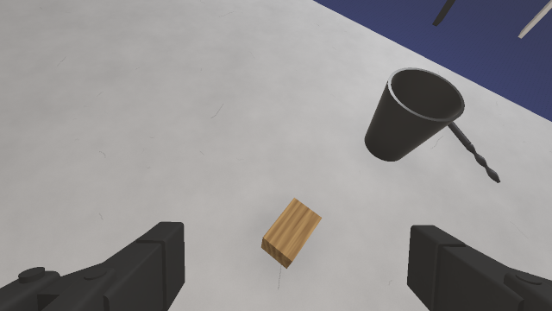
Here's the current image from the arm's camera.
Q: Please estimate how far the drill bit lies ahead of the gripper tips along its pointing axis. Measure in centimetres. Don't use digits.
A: Twenty-one centimetres.
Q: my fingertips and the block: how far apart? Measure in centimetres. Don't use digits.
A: Eleven centimetres.
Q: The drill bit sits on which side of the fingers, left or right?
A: Right.
